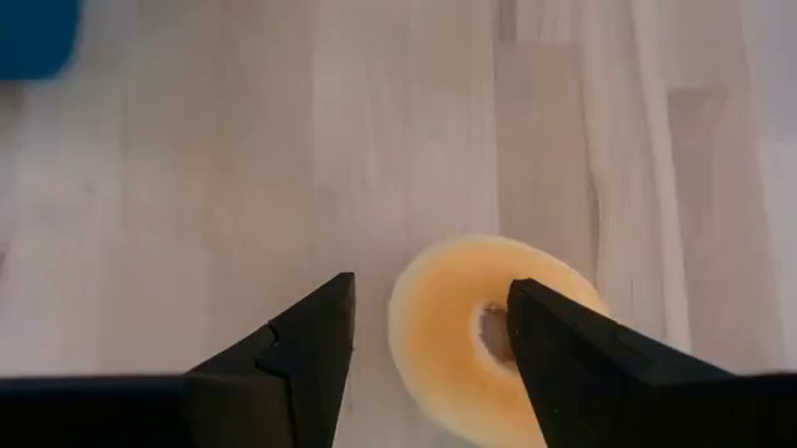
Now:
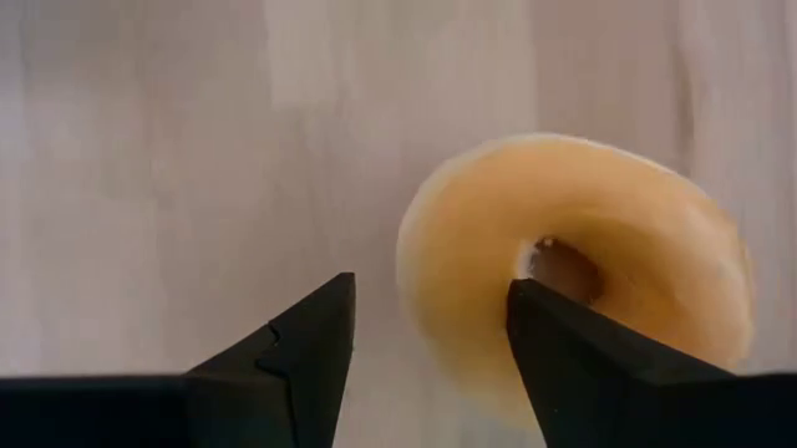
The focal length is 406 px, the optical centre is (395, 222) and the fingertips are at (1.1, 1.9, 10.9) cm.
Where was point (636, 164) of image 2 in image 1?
[552, 264]
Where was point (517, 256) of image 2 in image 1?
[472, 316]
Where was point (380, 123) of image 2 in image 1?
[387, 207]
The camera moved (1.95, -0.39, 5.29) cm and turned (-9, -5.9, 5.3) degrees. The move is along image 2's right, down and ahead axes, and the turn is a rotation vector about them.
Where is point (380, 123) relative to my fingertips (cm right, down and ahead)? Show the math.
Match in image 1: (387, 207)
Lens distortion: small
Without the rotation = (387, 207) rotated by (9, 5.9, -5.3) degrees = (425, 141)
Parallax in x = 425 - 380 = 45 px
Pixels from centre = 425 - 395 = 30 px
Depth = (focal length × move right - pixels from centre × move ahead) / parallax = (406 × 1.95 - 30 × 5.29) / 45 = (791.7 - 158.7) / 45 = 633 / 45 = 14.1 cm
Right of the camera = (x - centre x) × depth / focal length = (380 - 395) × 14.1 / 406 = -0.5 cm
Down from the camera = (y - centre y) × depth / focal length = (123 - 222) × 14.1 / 406 = -3.4 cm
Offset = (right, down, depth) - fingertips = (-0.5, -3.4, 14.1) - (1.1, 1.9, 10.9) = (-1.6, -5.3, 3.2) cm
Between the fingers? no
